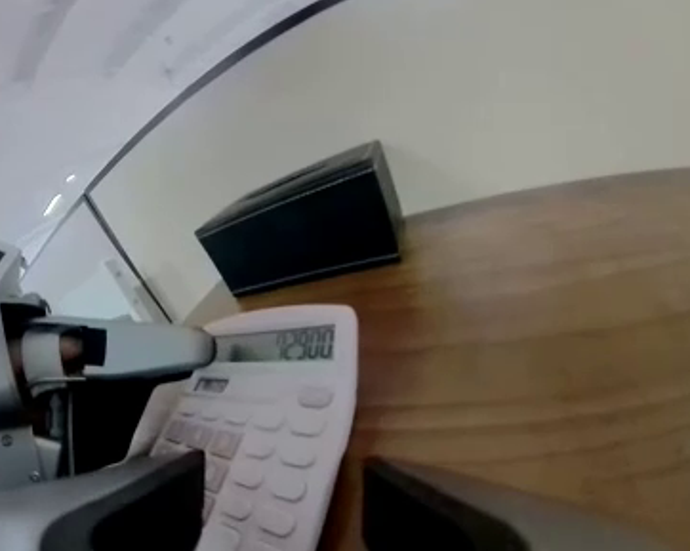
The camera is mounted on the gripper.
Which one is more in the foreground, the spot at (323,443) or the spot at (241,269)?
The spot at (323,443)

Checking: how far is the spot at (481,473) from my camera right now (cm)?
10.0cm

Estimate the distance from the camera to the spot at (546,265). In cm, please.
20.0cm

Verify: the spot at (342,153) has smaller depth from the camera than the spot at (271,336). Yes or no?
No

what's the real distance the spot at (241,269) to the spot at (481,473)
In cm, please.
28.0cm

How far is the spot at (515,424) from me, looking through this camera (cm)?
11.4cm

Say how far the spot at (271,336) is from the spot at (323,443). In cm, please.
7.1cm

